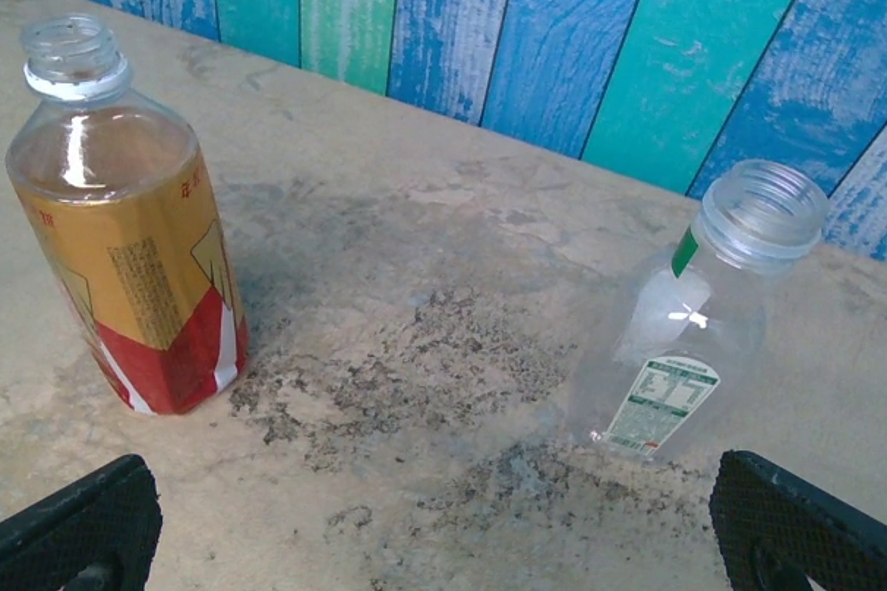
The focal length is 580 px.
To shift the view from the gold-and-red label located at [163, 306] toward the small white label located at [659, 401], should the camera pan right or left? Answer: right
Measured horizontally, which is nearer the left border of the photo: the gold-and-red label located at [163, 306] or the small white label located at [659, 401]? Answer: the gold-and-red label
